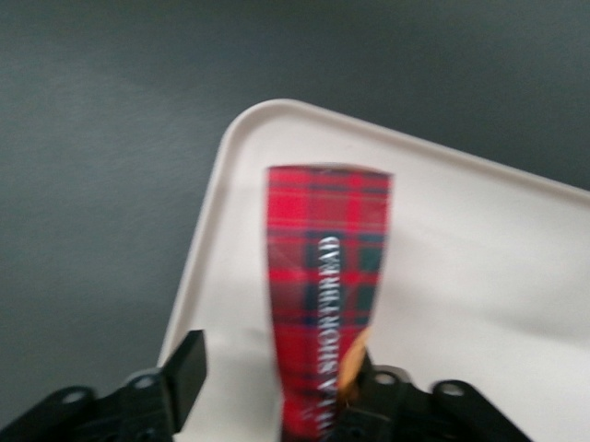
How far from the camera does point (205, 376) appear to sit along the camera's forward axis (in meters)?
0.151

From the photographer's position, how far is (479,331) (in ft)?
0.716

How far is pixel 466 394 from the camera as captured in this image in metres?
0.100

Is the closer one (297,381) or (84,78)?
(297,381)

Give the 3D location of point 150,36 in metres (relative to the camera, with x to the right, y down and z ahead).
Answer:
(-0.087, -0.113, 0.211)

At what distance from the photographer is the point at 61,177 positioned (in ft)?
0.680

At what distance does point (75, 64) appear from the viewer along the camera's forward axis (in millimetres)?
208

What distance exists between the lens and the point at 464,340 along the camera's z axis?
0.218m

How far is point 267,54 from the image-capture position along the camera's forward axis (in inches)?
8.50

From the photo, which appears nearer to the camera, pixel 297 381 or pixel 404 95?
pixel 297 381

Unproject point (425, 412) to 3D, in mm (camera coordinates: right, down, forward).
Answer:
(37, 54, 101)

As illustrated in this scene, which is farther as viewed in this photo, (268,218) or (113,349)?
(113,349)

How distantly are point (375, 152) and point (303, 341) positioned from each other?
0.457 ft

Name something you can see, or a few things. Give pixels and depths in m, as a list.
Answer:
- box (327, 277): 0.109 m
- cream tray (479, 277): 0.218 m

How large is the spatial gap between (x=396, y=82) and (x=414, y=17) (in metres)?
0.043

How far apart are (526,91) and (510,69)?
0.058ft

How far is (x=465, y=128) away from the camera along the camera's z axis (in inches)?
8.81

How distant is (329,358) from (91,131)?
0.624 feet
